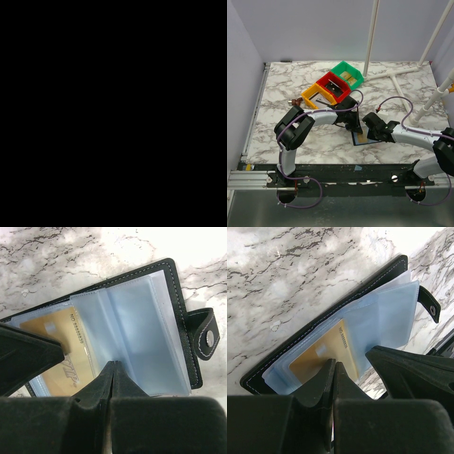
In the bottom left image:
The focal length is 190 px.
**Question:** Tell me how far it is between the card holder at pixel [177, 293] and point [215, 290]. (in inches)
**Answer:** about 1.0 in

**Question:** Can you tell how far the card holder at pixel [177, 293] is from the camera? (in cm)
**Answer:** about 13.1 cm

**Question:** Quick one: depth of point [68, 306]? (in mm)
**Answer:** about 146 mm

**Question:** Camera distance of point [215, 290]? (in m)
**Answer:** about 0.127 m

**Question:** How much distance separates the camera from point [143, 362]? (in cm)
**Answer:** about 14.7 cm

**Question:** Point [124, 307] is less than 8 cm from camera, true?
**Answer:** no

